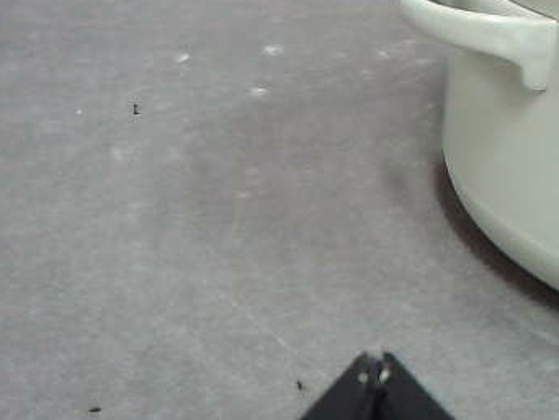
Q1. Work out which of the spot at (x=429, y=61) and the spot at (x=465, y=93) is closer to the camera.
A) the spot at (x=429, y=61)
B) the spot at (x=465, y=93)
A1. B) the spot at (x=465, y=93)

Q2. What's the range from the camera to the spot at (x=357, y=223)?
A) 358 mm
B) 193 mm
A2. A) 358 mm

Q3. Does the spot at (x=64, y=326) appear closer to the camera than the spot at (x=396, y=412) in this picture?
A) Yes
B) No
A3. B) No

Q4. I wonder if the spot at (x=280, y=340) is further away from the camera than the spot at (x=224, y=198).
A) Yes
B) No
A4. B) No

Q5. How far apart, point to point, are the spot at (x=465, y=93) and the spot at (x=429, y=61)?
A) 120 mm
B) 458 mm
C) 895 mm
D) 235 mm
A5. D) 235 mm

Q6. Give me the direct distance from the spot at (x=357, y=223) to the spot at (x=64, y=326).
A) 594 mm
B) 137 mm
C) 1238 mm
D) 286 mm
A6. B) 137 mm

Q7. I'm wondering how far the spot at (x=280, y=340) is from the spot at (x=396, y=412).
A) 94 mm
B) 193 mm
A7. B) 193 mm

